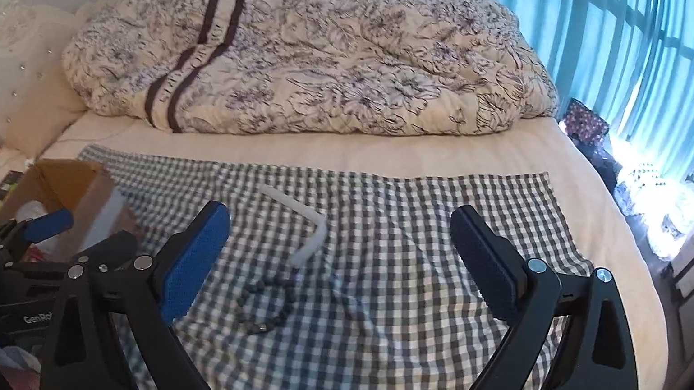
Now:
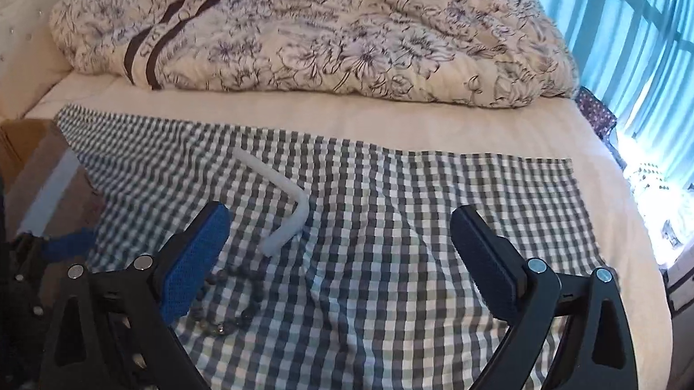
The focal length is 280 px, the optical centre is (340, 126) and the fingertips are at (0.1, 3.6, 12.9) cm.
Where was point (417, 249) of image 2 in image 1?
[415, 254]
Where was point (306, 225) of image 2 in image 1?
[325, 242]
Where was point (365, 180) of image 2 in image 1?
[370, 204]
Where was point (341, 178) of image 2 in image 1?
[351, 203]
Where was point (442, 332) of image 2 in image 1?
[439, 317]
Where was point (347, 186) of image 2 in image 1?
[356, 210]
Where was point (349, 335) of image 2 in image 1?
[365, 322]
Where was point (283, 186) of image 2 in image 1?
[304, 213]
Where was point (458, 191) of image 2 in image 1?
[447, 207]
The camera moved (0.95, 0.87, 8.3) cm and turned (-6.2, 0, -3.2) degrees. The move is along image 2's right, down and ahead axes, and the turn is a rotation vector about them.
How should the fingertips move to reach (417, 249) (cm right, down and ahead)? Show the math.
Match in image 1: (415, 254)
Lens distortion: too large to triangulate
Depth by eye: about 25.9 cm
Right of the camera: about 7.9 cm
Down from the camera: about 12.6 cm
Offset = (right, down, depth) - fingertips = (7.9, 12.6, 25.9) - (0.1, 3.6, 12.9) = (7.8, 9.0, 13.0) cm
Between the fingers? no
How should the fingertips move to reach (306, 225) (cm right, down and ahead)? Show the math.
Match in image 1: (325, 242)
Lens distortion: too large to triangulate
Depth by eye: about 29.5 cm
Right of the camera: about -3.8 cm
Down from the camera: about 11.1 cm
Offset = (right, down, depth) - fingertips = (-3.8, 11.1, 29.5) - (0.1, 3.6, 12.9) = (-3.9, 7.5, 16.6) cm
Between the fingers? no
